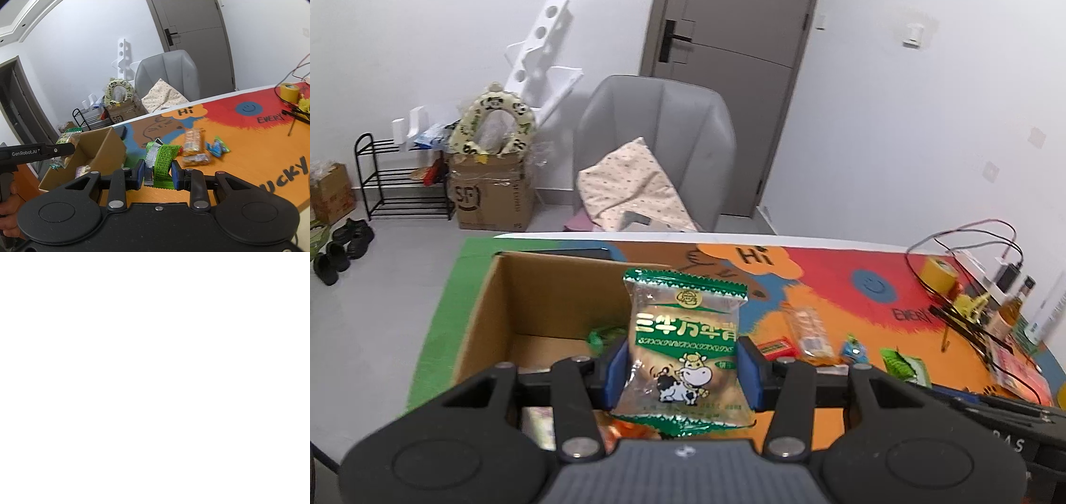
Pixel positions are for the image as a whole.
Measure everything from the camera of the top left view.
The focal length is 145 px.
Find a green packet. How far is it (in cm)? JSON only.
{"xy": [163, 164], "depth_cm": 12.8}
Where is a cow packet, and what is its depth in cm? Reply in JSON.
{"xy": [68, 138], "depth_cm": 19.7}
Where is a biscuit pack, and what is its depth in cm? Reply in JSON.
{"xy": [191, 142], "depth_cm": 32.0}
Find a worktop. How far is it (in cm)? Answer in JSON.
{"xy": [252, 155], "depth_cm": 25.8}
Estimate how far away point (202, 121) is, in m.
0.41
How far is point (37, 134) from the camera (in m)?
2.26
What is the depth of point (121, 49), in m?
1.57
